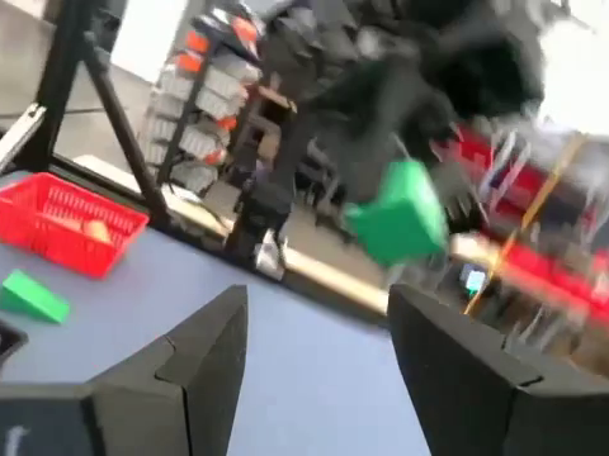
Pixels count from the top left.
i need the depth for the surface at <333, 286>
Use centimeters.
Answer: Estimated at 75.0 centimeters.
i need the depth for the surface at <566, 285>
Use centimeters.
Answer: It's about 250.7 centimeters away.
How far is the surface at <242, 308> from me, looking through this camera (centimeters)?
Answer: 8.9 centimeters from the camera.
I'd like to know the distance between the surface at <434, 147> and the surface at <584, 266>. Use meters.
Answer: They're about 3.802 meters apart.
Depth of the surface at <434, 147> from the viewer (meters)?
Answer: Close to 0.234 meters.
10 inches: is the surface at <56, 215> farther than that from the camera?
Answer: yes
